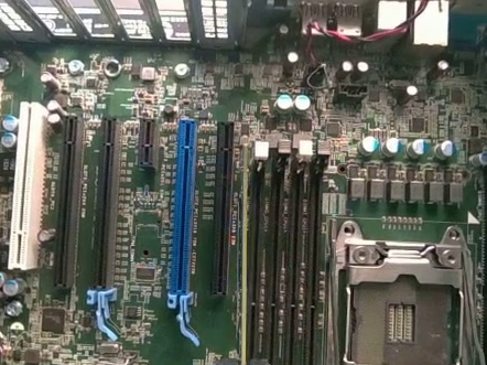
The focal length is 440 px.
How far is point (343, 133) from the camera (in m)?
0.23
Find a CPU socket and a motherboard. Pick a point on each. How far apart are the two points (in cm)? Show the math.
CPU socket: pixel (403, 337), depth ≈ 22.5 cm
Motherboard: pixel (195, 212), depth ≈ 23.3 cm
Offset across the image ≈ 12.7 cm
Depth offset = 23.3 - 22.5 = 0.8 cm
Distance = √(offset across the image² + depth offset²) = √(12.7² + 0.8²) = 12.7 cm
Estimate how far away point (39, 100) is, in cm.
23.7
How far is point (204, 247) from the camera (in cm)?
23.1
